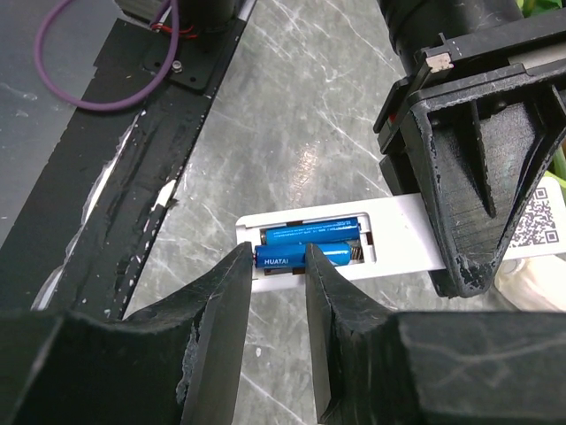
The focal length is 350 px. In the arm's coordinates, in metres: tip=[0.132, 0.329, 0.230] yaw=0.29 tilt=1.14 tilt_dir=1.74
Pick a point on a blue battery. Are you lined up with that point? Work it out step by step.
Blue battery: at (337, 230)
Where the gripper would land, going straight down: (275, 254)
Error right in the picture ≈ 0.027 m
Error up in the picture ≈ 0.012 m
Picture right, in the arm's axes = (cos(yaw), sin(yaw)) = (cos(0.29), sin(0.29)) = (0.958, 0.286)
Picture up, in the arm's axes = (-sin(yaw), cos(yaw)) = (-0.286, 0.958)
Move = error right × picture right + error up × picture up = 0.027 × (0.958, 0.286) + 0.012 × (-0.286, 0.958) = (0.022, 0.019) m
Goal = tip + move = (0.132, 0.329) + (0.022, 0.019) = (0.154, 0.348) m
Length of the move = √(0.022² + 0.019²) = 0.029 m
Lined up (within 0.02 m)? 0.029 ≥ 0.02, so no
